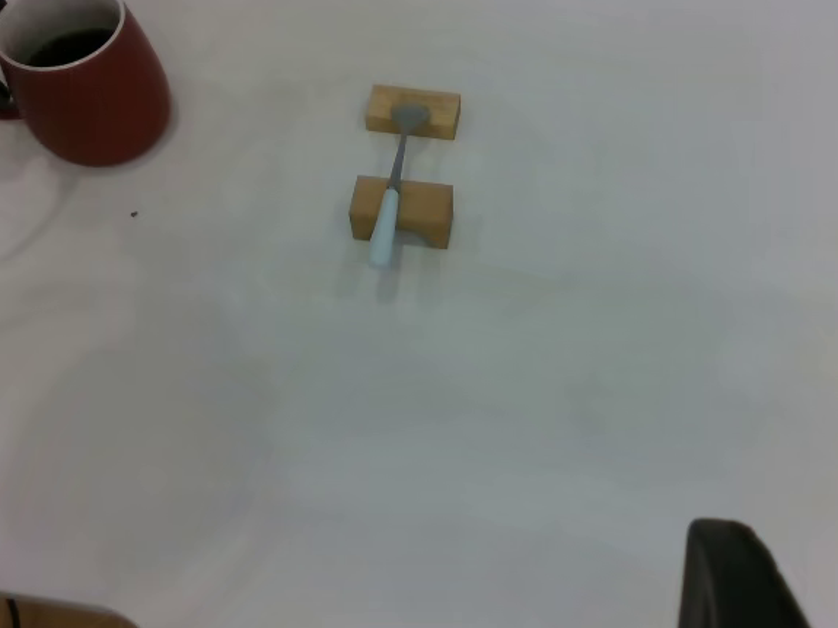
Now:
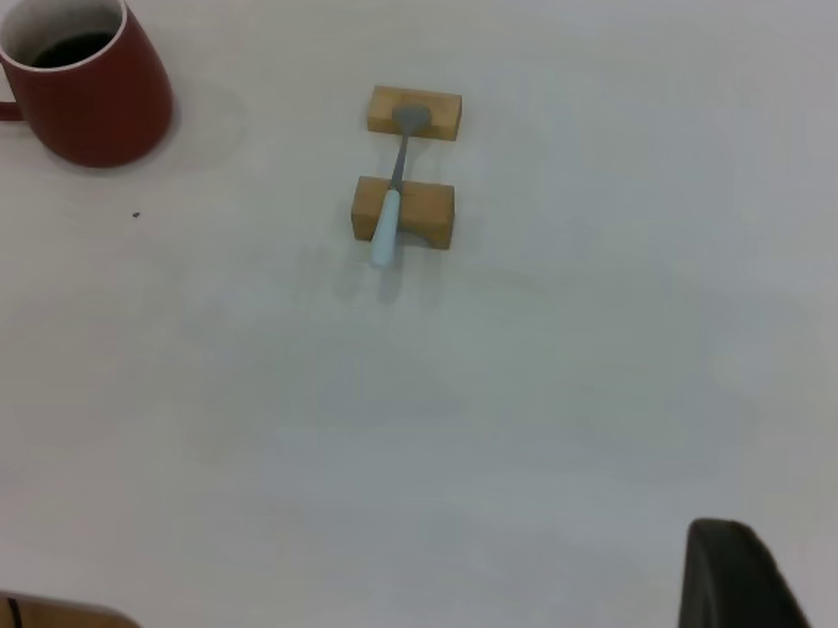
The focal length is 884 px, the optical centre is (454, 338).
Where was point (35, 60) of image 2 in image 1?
[32, 57]
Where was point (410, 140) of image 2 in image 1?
[408, 139]
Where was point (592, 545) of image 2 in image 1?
[592, 545]
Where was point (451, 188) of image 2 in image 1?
[449, 187]
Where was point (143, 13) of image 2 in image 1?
[141, 12]
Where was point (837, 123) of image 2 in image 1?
[837, 121]
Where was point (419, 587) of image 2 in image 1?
[418, 588]
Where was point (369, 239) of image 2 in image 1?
[367, 239]
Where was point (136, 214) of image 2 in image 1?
[134, 214]
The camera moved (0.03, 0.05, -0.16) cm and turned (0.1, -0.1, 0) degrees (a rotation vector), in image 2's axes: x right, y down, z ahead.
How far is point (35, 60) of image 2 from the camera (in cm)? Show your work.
Same point in image 1: (32, 57)
Lens distortion: small
With the camera's turn undone = (32, 57) rotated by (-0.1, 0.1, 0) degrees = (34, 59)
Disparity in x = 34 - 35 = -1 px, too small to triangulate
Depth by eye: about 57.3 cm
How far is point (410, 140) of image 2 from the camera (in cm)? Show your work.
Same point in image 1: (408, 139)
Lens distortion: small
With the camera's turn undone = (408, 139) rotated by (-0.1, 0.1, 0) degrees = (410, 141)
Disparity in y = 141 - 140 = 1 px, too small to triangulate
Depth by eye: about 60.5 cm
